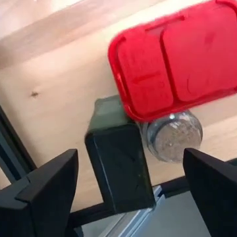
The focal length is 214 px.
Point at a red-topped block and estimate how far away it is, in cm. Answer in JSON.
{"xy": [179, 56], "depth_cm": 10.4}
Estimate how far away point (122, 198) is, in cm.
13.5
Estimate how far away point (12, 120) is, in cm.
20.5
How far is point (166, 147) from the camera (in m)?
0.144
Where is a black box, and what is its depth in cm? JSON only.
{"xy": [117, 161], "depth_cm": 12.7}
